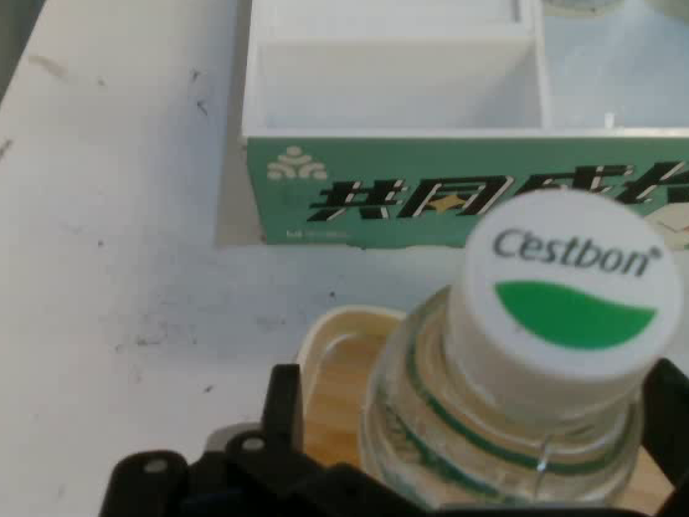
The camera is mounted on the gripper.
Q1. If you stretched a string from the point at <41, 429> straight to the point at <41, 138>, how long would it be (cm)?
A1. Somewhere around 14.1 cm.

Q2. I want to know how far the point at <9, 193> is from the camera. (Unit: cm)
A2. Maybe 34.5 cm.

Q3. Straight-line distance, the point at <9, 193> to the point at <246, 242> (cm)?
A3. Just about 11.4 cm.

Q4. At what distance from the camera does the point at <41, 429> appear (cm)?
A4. Roughly 29.7 cm.

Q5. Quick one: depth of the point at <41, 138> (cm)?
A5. Roughly 35.8 cm from the viewpoint.

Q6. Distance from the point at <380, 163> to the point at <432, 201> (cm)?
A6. It comes to 3.3 cm.

